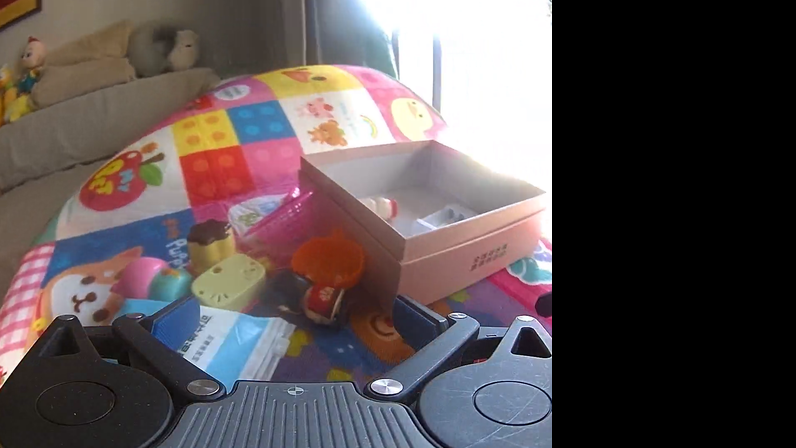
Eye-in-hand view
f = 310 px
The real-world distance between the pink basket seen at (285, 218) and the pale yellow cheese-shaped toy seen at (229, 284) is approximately 0.103 meters.
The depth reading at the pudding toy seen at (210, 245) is 0.255 meters.
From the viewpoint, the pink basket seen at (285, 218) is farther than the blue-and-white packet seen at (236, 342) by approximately 0.137 meters.
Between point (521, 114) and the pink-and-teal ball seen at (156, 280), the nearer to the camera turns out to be the pink-and-teal ball seen at (156, 280).
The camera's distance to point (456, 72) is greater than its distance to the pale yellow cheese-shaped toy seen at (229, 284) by 1.940 meters.
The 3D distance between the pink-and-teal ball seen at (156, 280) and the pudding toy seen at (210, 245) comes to 0.054 meters.
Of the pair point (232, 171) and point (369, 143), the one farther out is point (369, 143).
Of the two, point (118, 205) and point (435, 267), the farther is point (118, 205).
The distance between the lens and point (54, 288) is 0.265 meters.
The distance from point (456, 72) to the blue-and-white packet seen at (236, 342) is 2.913 meters.
